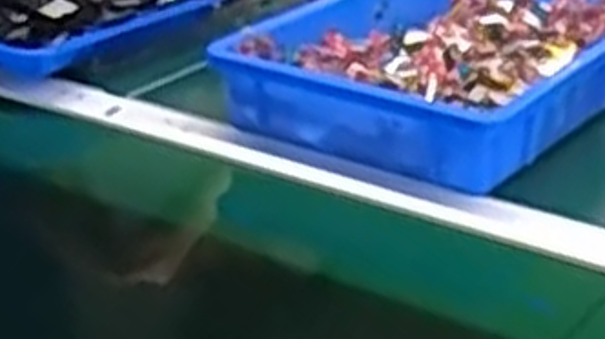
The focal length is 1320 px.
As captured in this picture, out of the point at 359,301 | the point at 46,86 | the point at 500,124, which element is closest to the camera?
the point at 500,124

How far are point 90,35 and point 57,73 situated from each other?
0.131 feet

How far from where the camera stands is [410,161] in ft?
2.874

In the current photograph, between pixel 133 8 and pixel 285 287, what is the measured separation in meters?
0.424

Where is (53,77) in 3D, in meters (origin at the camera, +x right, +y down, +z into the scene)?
(-0.193, -0.072, 1.028)

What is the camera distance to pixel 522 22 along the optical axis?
105.8 centimetres

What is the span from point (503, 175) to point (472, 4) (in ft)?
0.912

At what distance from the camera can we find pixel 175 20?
3.582 ft

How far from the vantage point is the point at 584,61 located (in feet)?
2.996

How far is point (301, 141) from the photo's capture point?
0.924 meters

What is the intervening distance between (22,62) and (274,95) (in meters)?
0.214

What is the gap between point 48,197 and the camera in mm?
1204

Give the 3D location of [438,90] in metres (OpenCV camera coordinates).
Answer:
(0.097, -0.057, 0.942)

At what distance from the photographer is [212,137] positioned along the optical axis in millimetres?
974

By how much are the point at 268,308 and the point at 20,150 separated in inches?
15.17

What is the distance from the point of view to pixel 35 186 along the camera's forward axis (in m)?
1.187

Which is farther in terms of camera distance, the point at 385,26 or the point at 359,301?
the point at 359,301

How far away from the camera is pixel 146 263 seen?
117.4 centimetres

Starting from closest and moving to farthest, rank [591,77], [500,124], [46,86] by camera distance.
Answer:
[500,124] < [591,77] < [46,86]

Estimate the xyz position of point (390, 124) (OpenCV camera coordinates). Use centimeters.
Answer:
(5.9, -3.0, 87.9)

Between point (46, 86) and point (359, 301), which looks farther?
point (359, 301)

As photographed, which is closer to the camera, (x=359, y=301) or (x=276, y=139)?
(x=276, y=139)

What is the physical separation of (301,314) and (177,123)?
1.593ft
